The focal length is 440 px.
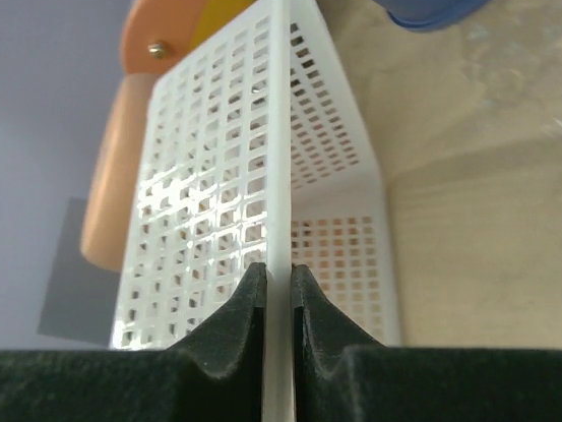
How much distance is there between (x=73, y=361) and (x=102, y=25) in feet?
2.902

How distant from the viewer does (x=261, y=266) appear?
0.445 feet

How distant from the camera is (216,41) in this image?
9.36 inches

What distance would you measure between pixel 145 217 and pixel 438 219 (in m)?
0.242

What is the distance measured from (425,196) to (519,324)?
0.452 feet

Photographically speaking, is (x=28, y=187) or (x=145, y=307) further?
(x=28, y=187)

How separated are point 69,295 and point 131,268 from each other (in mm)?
594

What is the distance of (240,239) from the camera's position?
167mm

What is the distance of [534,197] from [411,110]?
0.552ft

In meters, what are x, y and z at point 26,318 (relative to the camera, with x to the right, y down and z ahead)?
(-0.410, 0.174, 0.700)

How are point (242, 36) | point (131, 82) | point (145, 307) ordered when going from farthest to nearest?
point (131, 82)
point (242, 36)
point (145, 307)

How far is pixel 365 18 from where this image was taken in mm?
543

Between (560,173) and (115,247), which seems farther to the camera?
(115,247)

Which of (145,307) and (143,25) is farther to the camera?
(143,25)

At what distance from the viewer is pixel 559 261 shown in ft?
0.868

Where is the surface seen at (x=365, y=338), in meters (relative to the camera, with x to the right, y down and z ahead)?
(0.016, 0.025, 0.084)

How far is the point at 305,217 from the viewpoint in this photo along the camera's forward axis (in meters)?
0.366

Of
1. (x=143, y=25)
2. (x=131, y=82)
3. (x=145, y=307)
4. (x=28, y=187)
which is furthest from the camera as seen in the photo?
(x=28, y=187)

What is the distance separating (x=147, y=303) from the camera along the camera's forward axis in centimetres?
20.0

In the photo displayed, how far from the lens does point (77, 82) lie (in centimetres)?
76.5

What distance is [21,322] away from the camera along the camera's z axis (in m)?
0.695

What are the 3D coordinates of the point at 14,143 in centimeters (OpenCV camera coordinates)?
(-43.3, -10.9, 71.5)

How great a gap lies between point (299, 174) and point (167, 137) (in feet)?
0.407
